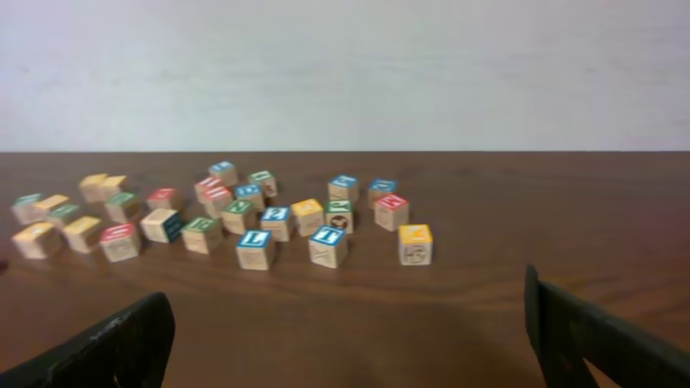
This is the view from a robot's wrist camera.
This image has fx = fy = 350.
Prompt: What is the depth value of the yellow block?
Response: 35.5 centimetres

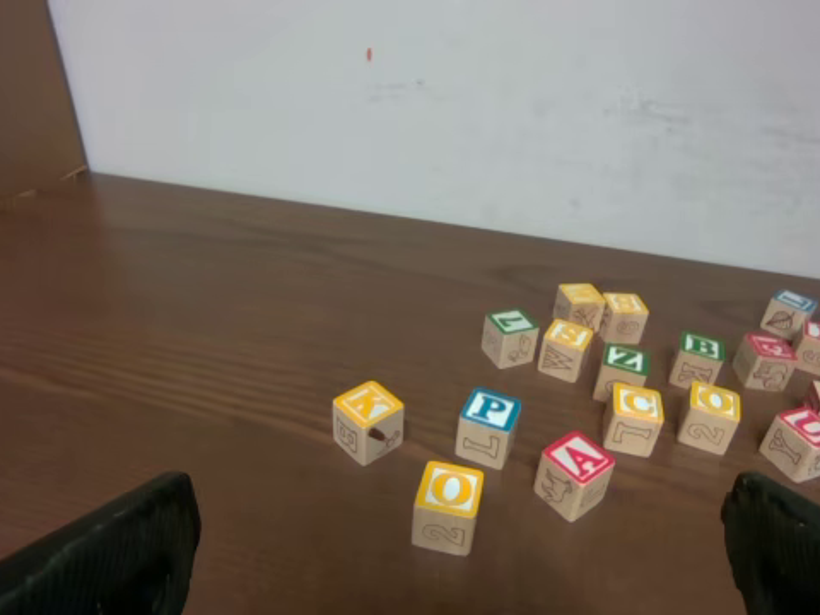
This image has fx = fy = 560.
Prompt: What is the depth value of the yellow block?
Response: 30.4 centimetres

